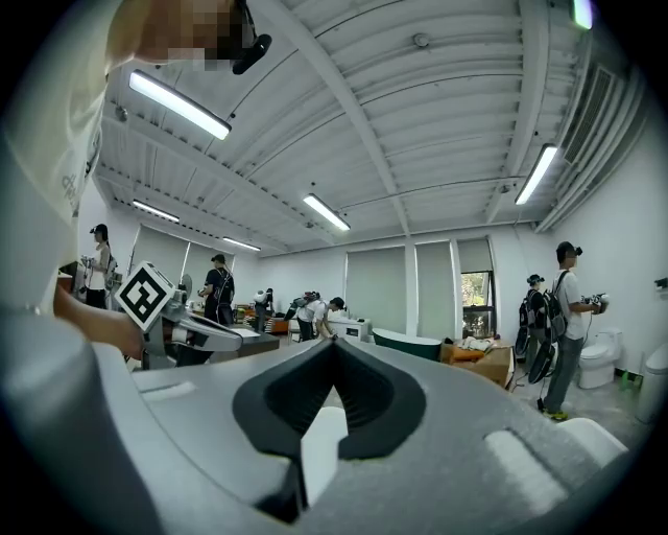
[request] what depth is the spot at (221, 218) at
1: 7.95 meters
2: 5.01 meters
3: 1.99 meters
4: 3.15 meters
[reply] 4: 3.15 meters
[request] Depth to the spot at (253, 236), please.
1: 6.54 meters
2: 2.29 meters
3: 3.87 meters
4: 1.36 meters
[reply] 3: 3.87 meters
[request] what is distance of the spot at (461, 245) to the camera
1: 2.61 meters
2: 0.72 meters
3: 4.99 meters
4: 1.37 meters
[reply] 1: 2.61 meters
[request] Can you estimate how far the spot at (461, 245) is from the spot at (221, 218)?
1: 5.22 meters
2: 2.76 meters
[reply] 1: 5.22 meters
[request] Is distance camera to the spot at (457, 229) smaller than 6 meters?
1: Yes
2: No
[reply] 1: Yes
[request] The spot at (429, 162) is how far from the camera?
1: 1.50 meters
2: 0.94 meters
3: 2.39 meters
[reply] 1: 1.50 meters
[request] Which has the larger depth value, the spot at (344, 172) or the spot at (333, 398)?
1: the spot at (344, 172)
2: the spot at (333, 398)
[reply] 1: the spot at (344, 172)
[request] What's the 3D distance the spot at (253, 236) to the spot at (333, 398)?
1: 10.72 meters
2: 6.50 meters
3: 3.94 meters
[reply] 3: 3.94 meters
